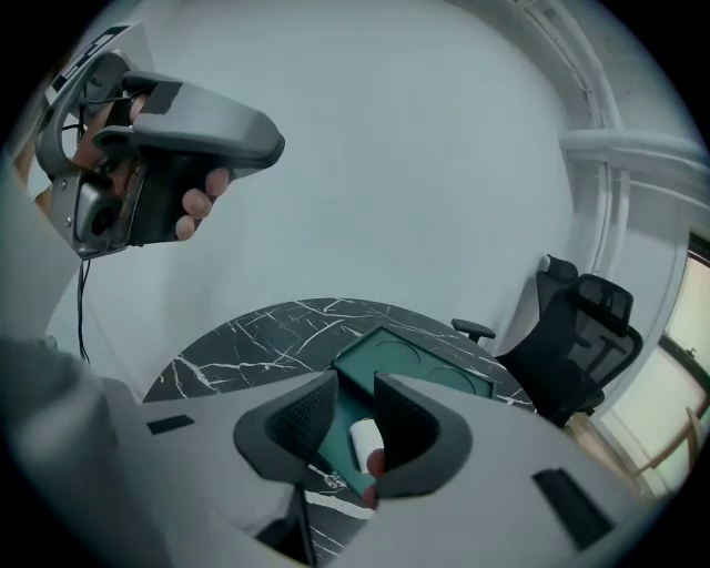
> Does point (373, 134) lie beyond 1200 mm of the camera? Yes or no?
No.
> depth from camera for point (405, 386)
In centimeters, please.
~8 cm.
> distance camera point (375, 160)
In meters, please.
~0.52 m.
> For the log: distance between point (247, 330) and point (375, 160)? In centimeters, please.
~67 cm.
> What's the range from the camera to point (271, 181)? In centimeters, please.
~49 cm.
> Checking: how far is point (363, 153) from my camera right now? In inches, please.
~20 in.
